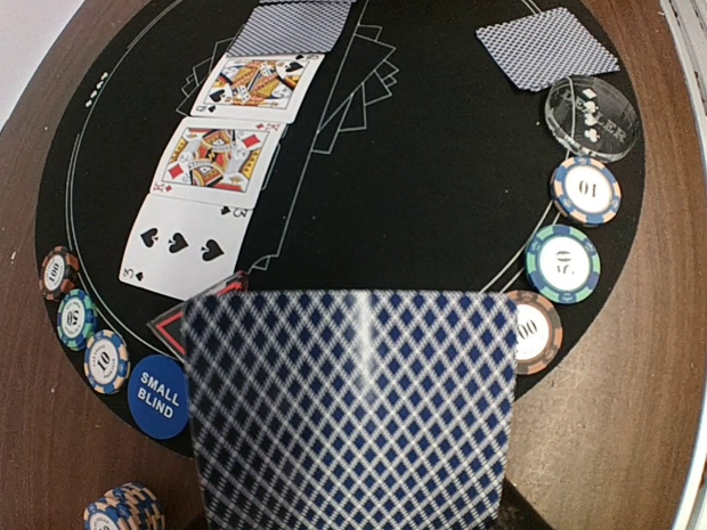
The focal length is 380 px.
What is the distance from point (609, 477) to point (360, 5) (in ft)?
1.126

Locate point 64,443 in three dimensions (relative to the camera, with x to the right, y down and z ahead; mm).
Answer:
(-209, 126, 202)

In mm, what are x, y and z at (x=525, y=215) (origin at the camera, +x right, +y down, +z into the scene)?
(88, -26, 183)

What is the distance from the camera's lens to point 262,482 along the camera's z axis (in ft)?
0.196

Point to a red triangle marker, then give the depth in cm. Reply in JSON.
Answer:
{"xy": [170, 323], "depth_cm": 20.2}

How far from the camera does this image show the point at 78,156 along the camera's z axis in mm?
263

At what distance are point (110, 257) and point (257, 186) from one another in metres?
0.117

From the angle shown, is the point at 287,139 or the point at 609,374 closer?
the point at 609,374

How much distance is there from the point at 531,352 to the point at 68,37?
598mm

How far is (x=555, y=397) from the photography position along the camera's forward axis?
0.525 ft

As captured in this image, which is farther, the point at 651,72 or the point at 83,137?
the point at 83,137

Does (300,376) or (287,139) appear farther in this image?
(287,139)

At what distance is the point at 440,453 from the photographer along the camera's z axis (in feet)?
0.203

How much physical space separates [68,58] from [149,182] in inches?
11.48

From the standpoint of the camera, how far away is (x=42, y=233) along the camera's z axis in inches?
9.86

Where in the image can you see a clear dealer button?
[591, 112]

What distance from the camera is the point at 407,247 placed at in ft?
0.624

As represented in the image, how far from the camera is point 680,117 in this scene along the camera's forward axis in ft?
0.596

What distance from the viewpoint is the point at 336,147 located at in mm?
213

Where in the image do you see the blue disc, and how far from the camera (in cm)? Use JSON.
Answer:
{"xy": [160, 394], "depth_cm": 19.0}
